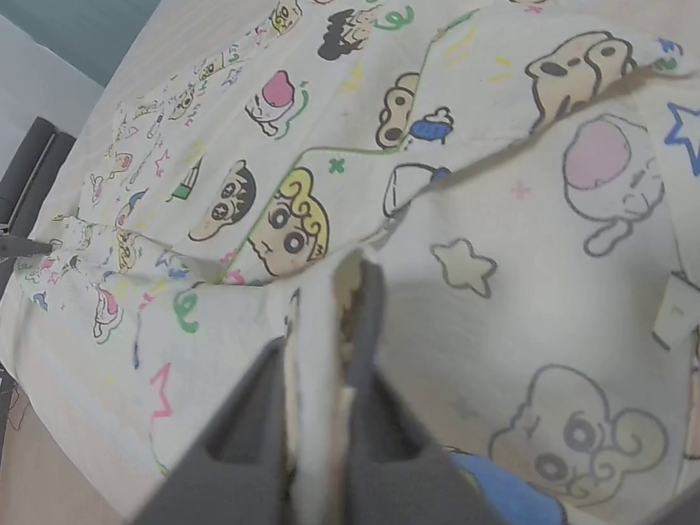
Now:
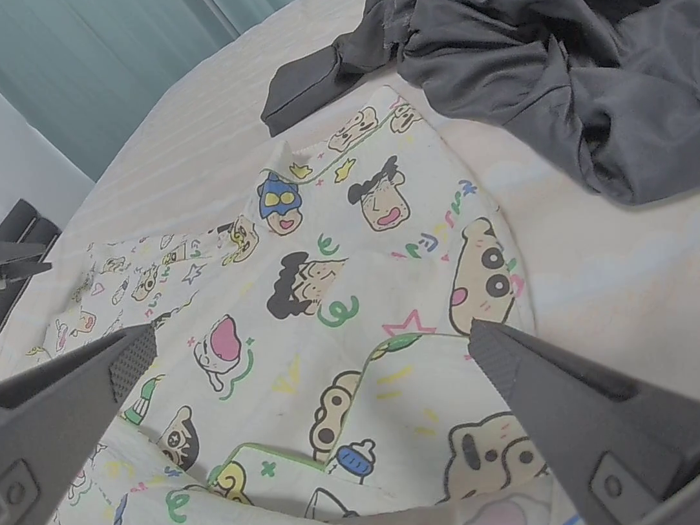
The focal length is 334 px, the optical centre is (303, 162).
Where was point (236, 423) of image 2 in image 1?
[296, 144]
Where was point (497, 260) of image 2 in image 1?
out of view
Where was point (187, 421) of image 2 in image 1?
[242, 171]
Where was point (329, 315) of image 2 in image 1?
[387, 23]
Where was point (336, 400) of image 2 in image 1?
[399, 100]
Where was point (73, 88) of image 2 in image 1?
out of view
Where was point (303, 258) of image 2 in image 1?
[349, 13]
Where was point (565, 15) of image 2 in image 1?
out of view
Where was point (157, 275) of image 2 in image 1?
[194, 91]
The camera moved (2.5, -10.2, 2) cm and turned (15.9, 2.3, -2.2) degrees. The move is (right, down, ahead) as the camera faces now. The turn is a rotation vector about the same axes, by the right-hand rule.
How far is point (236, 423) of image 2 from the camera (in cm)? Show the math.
In image 1: (296, 144)
Lens distortion: too large to triangulate
Depth ≈ 15.1 cm
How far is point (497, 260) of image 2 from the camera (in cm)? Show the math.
In image 1: out of view, so can't triangulate
Depth ≈ 13.5 cm
